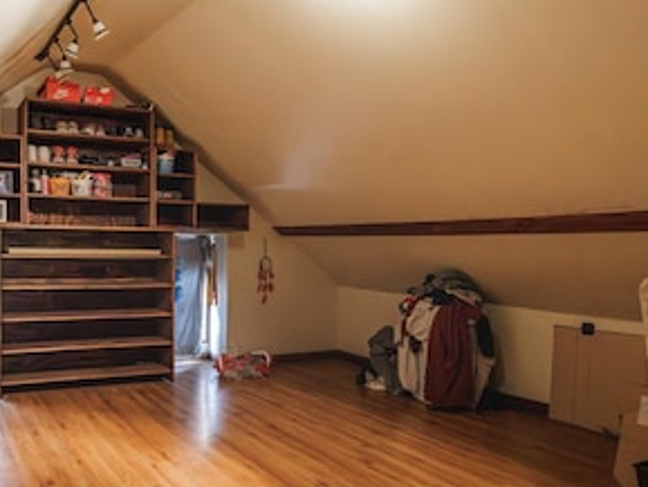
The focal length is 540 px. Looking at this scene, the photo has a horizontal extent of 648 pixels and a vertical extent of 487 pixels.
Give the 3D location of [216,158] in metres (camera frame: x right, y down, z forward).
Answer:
(-1.08, -0.79, 5.05)

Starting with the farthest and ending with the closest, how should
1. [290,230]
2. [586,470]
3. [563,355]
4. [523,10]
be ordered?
1. [290,230]
2. [563,355]
3. [586,470]
4. [523,10]

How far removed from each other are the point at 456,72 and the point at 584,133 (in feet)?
2.08

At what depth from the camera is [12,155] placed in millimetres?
4083

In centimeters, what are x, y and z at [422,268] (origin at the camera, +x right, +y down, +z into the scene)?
(71, 23, 494)

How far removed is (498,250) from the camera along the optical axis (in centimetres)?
418

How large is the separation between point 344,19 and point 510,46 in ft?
2.54

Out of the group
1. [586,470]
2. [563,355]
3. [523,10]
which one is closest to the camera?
[523,10]

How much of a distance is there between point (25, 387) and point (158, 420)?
1.31m

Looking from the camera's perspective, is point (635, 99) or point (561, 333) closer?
point (635, 99)

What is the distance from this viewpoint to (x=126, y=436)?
3099 mm

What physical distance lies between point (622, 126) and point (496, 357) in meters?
2.32

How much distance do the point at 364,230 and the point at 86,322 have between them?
2600 millimetres

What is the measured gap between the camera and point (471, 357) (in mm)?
4428

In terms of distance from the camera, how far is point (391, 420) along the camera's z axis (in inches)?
157

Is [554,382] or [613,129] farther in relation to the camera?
[554,382]

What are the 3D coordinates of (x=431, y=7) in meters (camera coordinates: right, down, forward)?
(0.40, -1.03, 2.71)

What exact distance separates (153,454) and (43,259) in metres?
2.34

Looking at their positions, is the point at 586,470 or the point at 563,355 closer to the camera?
the point at 586,470

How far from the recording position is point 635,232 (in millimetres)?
3380

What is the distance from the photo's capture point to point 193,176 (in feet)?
16.1

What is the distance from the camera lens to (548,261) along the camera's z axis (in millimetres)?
3992

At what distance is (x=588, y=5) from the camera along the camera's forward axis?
2.45 meters
